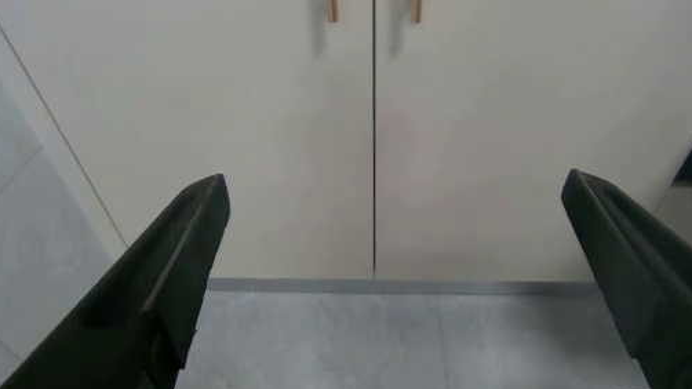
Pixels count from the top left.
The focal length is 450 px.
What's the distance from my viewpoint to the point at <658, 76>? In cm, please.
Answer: about 50.0 cm
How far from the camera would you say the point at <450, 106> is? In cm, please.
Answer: about 54.1 cm
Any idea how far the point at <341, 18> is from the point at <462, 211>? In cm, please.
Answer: about 32.6 cm
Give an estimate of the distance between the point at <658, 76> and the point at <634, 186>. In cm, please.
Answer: about 17.0 cm
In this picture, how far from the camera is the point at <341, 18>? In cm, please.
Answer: about 47.9 cm
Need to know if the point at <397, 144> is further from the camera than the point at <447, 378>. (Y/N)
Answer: N
